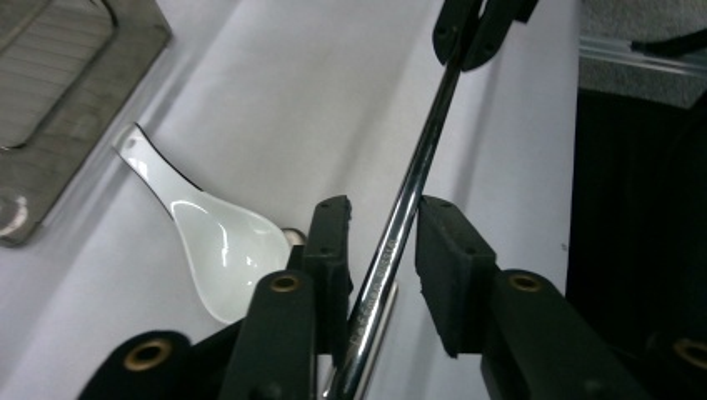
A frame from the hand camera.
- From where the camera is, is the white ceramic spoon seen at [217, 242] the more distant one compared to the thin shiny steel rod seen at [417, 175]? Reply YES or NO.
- YES.
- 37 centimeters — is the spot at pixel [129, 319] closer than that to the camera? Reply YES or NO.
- YES.
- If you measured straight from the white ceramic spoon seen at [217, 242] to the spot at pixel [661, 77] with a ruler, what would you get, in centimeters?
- 115.0 centimeters.
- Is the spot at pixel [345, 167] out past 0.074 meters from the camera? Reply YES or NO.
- YES.
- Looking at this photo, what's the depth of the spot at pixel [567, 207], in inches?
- 6.7 inches.
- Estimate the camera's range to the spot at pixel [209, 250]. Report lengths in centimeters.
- 16.3 centimeters.
